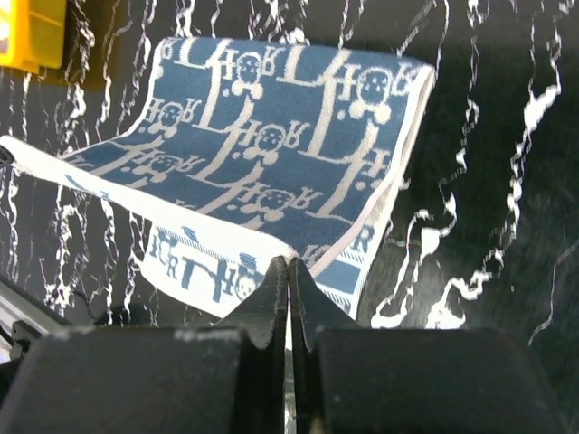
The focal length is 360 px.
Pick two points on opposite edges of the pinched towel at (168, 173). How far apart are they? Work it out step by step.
Actual size ≈ 27.4 cm
Edge pixels: (16, 161), (396, 191)
Apparent size = √((396 - 16)² + (191 - 161)²) = 381 px
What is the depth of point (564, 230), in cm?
22.3
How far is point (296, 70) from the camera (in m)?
0.282
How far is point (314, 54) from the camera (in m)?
0.274
